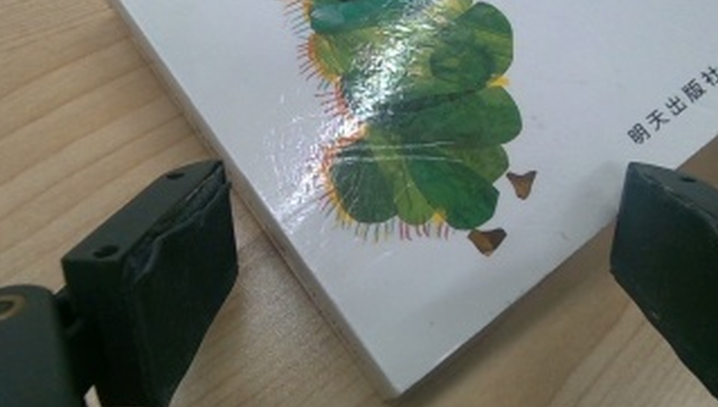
**Question:** which one closer to camera, pixel <136, 205> or pixel <235, 304>? Reply in plain English.
**Answer:** Pixel <136, 205>.

**Question:** Relative to the camera, is pixel <377, 187> farther off than pixel <48, 160>? Yes or no?
**Answer:** no

**Question:** Now find how far pixel <289, 351> is from pixel <313, 115>. I need it in inches. Reply in plain English.
**Answer:** They're about 2in apart.

**Question:** What's the camera's distance to pixel <289, 351> (inches)? Reply in plain English.
**Answer:** 4in or so.

**Question:** Pixel <462, 14> is how far from the camera (inches)? Reply in plain English.
**Answer:** It's roughly 4in from the lens.

**Question:** From the camera, how far is pixel <313, 115> (inches)? Reply in plain English.
**Answer:** I'd estimate 4in.

